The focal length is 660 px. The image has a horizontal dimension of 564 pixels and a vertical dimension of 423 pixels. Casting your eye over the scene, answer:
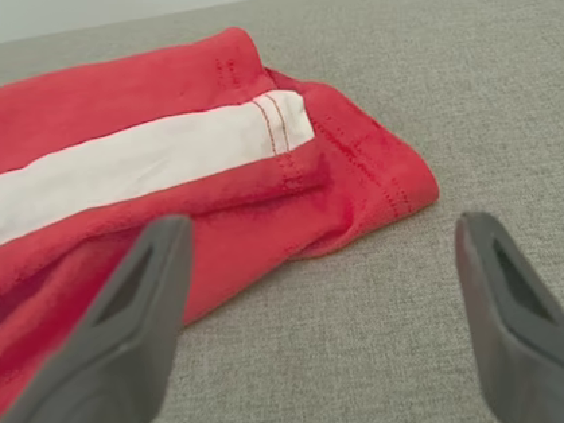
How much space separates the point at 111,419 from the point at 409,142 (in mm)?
213

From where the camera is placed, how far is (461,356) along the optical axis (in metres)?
0.194

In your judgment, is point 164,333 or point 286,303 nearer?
point 164,333

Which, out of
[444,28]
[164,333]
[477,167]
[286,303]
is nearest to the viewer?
[164,333]

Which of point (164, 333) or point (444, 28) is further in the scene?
point (444, 28)

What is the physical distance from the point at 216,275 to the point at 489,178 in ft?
0.361

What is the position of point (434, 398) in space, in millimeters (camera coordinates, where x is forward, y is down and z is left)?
(186, 54, -44)

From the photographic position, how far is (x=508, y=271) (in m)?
0.096

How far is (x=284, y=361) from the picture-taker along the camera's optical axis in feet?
0.675

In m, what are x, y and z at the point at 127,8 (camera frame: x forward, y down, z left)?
(0.670, -0.202, 0.153)

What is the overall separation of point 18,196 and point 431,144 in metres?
0.157

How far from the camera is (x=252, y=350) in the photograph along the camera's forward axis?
211 mm

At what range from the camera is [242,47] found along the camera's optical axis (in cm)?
28.0

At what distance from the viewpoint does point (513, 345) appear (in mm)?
83

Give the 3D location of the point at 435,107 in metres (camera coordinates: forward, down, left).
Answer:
(0.288, -0.047, -0.069)

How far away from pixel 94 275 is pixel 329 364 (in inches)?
3.18

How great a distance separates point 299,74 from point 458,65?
0.081m

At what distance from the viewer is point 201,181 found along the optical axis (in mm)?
229

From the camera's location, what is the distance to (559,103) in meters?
0.275

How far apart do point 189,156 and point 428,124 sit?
0.352ft

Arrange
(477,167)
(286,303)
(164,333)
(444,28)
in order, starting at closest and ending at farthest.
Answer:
(164,333) < (286,303) < (477,167) < (444,28)

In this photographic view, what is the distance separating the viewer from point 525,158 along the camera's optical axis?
0.821 ft
